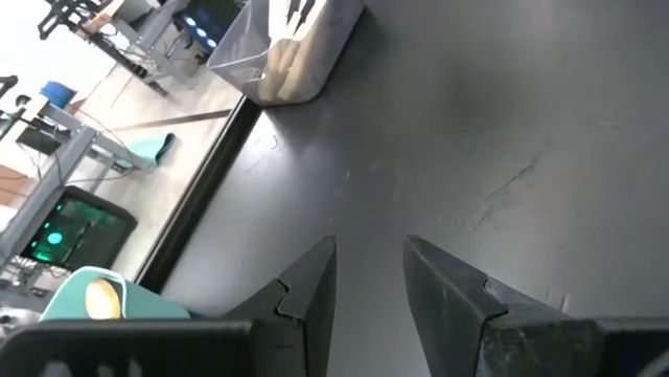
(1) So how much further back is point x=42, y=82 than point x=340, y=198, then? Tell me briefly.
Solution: How much farther point x=42, y=82 is than point x=340, y=198 from the camera: 3.025 metres.
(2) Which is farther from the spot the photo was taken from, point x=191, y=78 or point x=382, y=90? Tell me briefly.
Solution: Of the two, point x=191, y=78 and point x=382, y=90, the farther is point x=191, y=78.
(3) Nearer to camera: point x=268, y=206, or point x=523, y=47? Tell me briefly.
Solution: Comparing how far point x=268, y=206 and point x=523, y=47 are from the camera, the nearer is point x=523, y=47.
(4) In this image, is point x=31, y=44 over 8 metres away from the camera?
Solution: no
